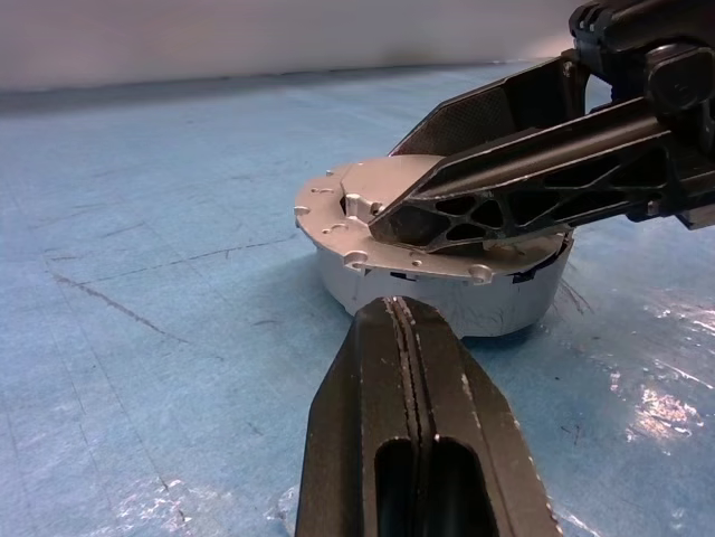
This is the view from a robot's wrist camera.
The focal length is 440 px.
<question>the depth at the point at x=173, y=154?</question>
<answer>About 313 mm</answer>
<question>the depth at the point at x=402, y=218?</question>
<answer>About 128 mm</answer>
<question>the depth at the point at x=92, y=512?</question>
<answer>About 106 mm</answer>
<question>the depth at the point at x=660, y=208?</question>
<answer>About 109 mm</answer>
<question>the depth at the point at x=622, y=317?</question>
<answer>About 176 mm</answer>
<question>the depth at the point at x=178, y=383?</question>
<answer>About 140 mm</answer>
